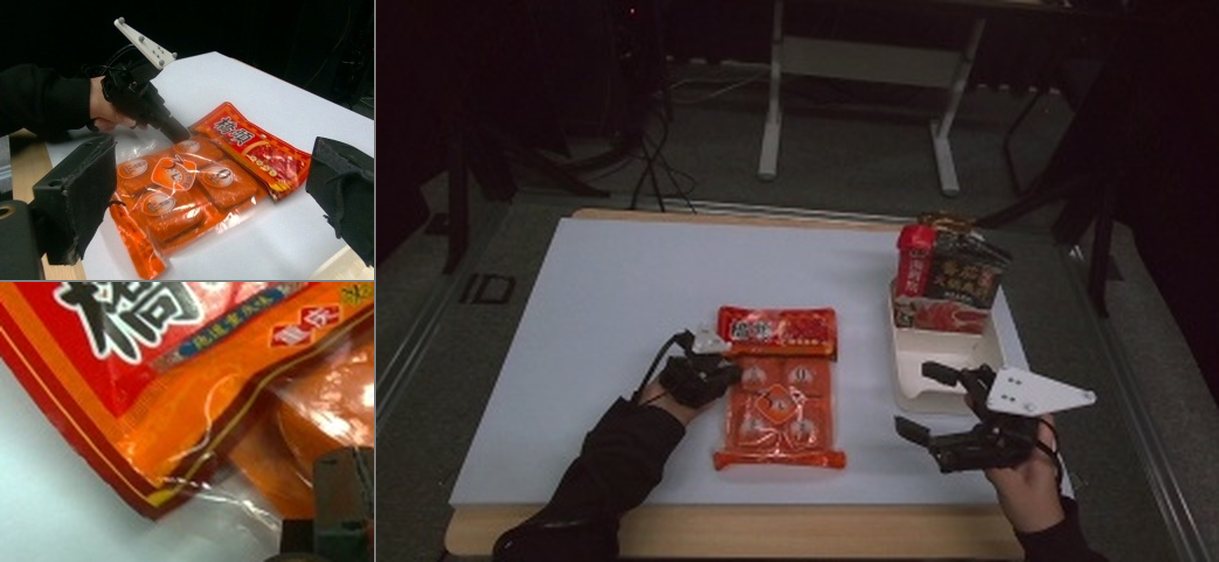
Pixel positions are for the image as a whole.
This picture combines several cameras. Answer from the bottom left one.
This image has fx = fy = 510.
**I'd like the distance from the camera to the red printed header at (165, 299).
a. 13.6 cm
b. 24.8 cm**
a

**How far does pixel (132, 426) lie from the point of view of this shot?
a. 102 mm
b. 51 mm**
a

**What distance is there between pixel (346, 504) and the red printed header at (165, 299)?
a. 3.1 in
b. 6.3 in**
a

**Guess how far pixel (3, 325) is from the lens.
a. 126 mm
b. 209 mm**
a

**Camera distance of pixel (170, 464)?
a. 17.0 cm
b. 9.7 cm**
b

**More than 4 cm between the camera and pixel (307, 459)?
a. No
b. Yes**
b

